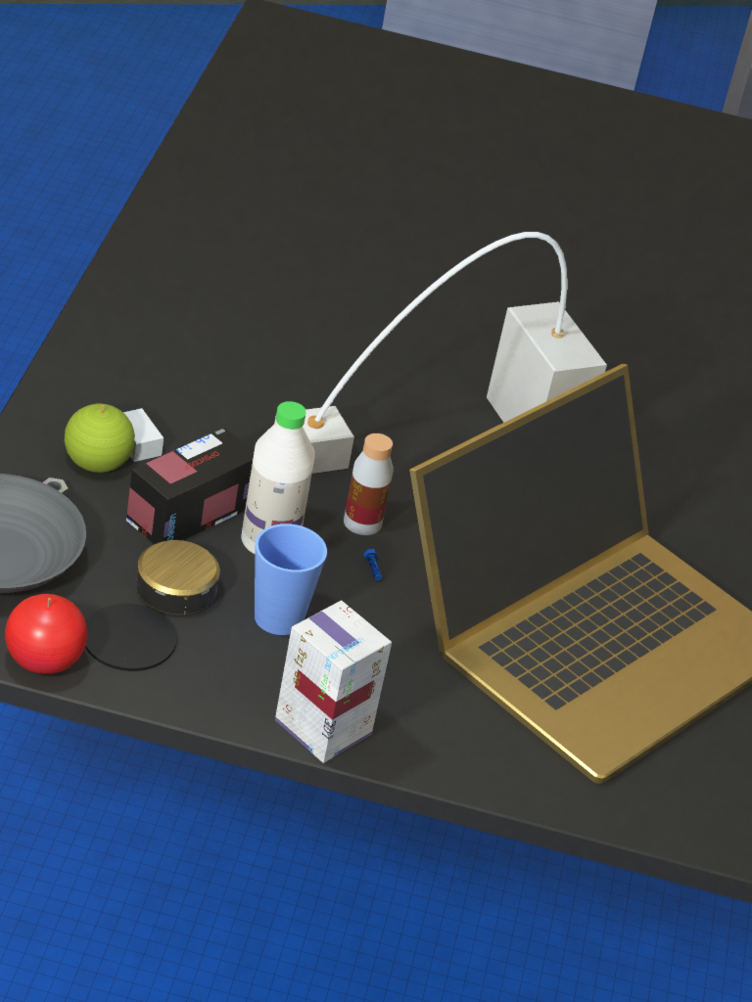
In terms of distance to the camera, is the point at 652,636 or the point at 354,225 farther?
the point at 354,225

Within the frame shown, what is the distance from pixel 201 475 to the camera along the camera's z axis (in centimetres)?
235.2

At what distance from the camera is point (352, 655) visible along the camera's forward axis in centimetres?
209.5

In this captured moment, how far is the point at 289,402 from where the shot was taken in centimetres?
230.0

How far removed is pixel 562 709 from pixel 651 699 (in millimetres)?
100

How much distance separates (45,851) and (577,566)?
1.06 metres

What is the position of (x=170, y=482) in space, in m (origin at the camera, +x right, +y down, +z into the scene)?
(-0.216, -0.019, 2.334)

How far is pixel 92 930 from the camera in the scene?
9.879ft

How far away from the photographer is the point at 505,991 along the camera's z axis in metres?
3.04

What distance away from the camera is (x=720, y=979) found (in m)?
3.12

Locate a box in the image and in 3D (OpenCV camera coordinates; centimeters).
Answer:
[190, 487], at (-19.5, -1.4, 233.3)

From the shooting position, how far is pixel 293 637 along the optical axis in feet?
6.95

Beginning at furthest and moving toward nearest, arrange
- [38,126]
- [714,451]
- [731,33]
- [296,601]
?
[731,33] → [38,126] → [714,451] → [296,601]

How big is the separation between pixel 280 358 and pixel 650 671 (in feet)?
2.07

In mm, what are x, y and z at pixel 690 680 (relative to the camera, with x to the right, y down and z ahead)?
(328, 187, 2315)

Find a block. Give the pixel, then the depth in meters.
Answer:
[144,436], 2.460 meters

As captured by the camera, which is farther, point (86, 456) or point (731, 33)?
point (731, 33)

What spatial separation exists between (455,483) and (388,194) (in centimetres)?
82.3

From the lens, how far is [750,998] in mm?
3098
